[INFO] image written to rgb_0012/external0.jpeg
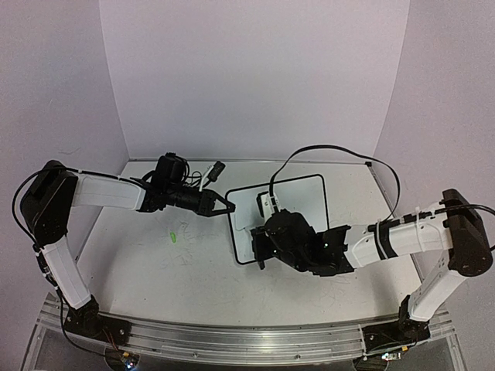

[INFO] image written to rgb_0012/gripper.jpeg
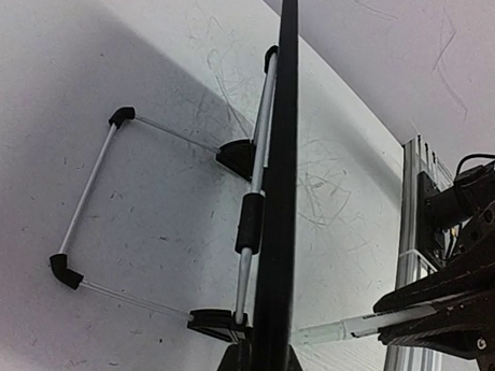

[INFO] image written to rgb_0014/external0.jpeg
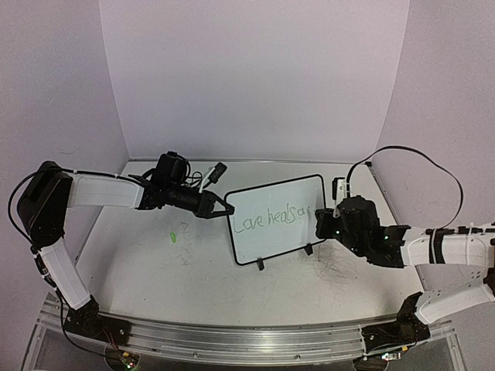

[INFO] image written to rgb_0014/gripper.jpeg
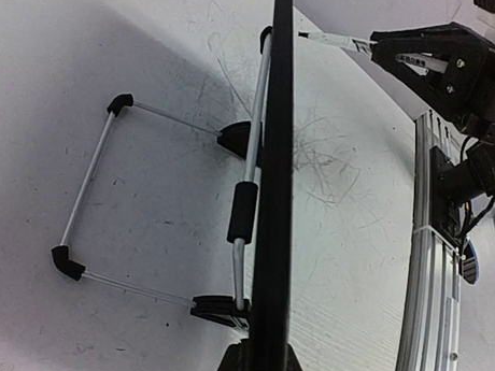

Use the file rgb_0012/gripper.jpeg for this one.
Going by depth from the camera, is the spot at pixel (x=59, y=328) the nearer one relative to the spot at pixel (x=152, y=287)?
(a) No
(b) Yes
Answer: (b)
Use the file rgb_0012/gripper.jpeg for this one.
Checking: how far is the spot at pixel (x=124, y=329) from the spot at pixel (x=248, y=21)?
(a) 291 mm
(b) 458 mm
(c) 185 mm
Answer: (b)
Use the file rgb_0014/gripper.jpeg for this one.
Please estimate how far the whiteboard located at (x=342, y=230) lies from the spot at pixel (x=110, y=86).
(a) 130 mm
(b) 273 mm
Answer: (b)
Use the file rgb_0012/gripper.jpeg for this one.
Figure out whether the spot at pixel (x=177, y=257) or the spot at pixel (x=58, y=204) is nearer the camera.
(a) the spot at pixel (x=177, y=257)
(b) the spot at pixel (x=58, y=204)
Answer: (b)
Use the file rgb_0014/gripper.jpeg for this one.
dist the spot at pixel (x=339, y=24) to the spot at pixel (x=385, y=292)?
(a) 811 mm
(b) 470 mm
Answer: (b)
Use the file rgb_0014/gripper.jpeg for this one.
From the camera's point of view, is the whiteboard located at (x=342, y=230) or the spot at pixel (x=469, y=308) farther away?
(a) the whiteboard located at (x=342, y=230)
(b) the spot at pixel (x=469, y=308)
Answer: (b)
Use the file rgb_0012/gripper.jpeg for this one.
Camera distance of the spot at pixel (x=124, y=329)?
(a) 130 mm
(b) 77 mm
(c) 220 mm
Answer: (c)
